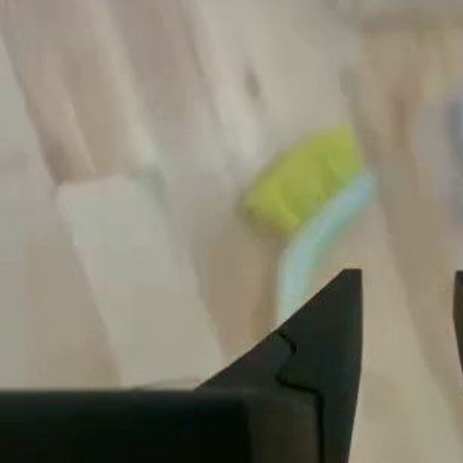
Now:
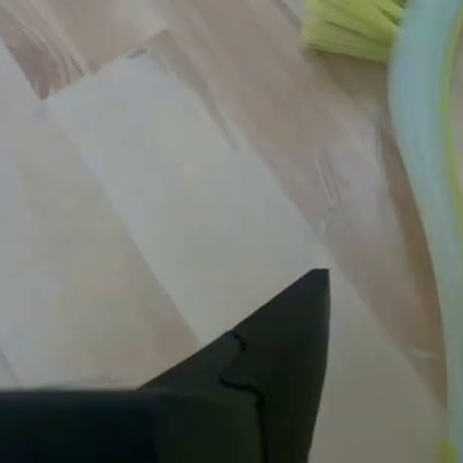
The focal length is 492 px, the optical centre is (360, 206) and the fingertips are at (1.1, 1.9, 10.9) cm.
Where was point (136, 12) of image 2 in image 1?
[137, 141]
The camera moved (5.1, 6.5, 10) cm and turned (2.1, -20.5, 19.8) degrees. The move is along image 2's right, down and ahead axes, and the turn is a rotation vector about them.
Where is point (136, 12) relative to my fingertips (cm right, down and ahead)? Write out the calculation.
Match in image 1: (137, 141)
Lens distortion: small
With the camera's turn undone = (137, 141) rotated by (-2.1, 20.5, -19.8) degrees = (319, 208)
Shift in y = 208 - 12 = 196 px
Pixels from centre = 208 - 206 = 2 px
Depth = (focal length · move down - pixels from centre · move ahead) / shift = (492 · 6.5 - 2 · 10) / 196 = (3198 - 20) / 196 = 3178 / 196 = 16.2 cm
Right of the camera = (x - centre x) · depth / focal length = (136 - 360) · 16.2 / 492 = -7.4 cm
Down from the camera = (y - centre y) · depth / focal length = (12 - 206) · 16.2 / 492 = -6.4 cm
From the fingertips = (right, down, depth) - fingertips = (-7.4, -6.4, 16.2) - (1.1, 1.9, 10.9) = (-8.5, -8.3, 5.3) cm
Between the fingers? no
